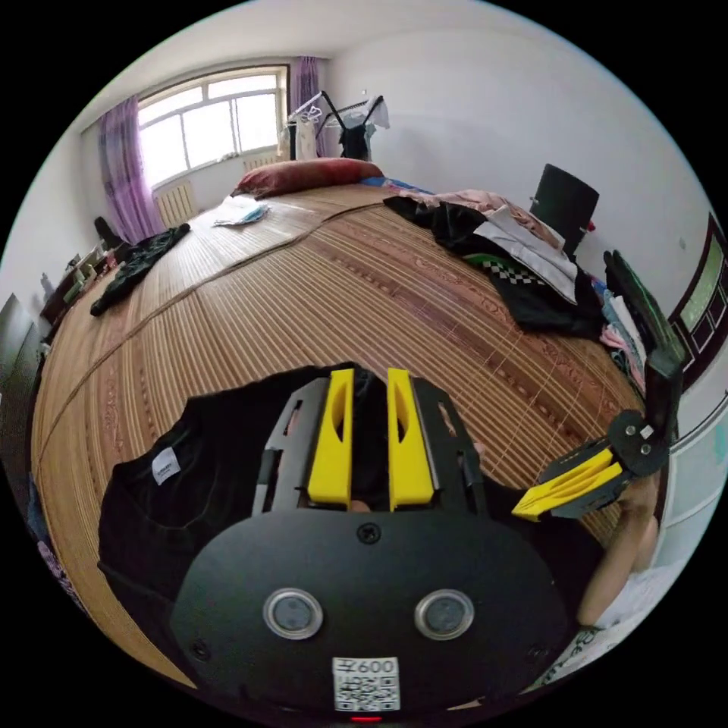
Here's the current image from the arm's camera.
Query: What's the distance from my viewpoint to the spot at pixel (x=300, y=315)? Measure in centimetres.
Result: 49.8 centimeters or so.
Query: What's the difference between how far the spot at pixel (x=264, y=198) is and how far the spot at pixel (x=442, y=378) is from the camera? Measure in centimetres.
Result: Something like 63.2 centimeters.
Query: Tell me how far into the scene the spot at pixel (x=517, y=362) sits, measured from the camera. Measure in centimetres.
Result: It's roughly 42.5 centimeters from the lens.
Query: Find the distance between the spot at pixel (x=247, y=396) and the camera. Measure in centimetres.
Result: Estimated at 34.7 centimeters.
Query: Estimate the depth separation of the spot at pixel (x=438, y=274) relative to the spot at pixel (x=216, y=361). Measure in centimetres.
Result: Something like 14.2 centimeters.
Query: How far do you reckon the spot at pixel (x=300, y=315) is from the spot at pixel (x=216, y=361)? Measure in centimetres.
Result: Around 23.1 centimeters.
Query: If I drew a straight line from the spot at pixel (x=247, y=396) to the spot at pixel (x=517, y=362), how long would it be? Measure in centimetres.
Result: Around 57.3 centimeters, point to point.
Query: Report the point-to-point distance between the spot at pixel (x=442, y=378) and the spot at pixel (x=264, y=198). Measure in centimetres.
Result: roughly 158.8 centimeters
